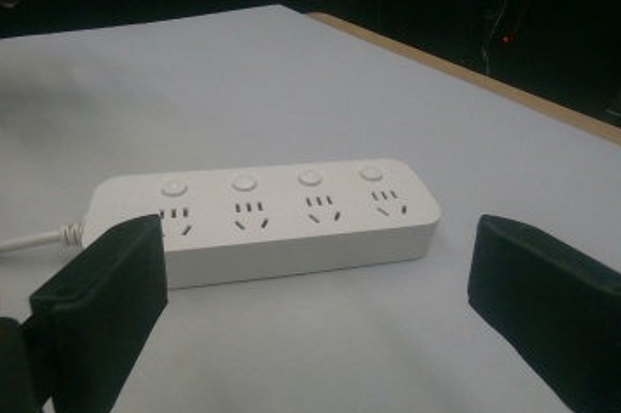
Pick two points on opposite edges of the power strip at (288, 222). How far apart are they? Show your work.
Actual size ≈ 20.0 cm
Edge pixels: (82, 236), (440, 213)
Size in the image = √((440 - 82)² + (236 - 213)²) = 359 px
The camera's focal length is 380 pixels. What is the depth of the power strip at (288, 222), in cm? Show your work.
Depth = focal length · actual size / size in the image = 380 · 20.0 / 359 = 21.2 cm
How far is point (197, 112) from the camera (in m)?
0.363
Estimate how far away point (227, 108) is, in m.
0.374
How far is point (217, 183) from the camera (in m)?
0.233
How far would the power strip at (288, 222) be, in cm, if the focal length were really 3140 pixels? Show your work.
Depth = focal length · actual size / size in the image = 3140 · 20.0 / 359 = 174.9 cm
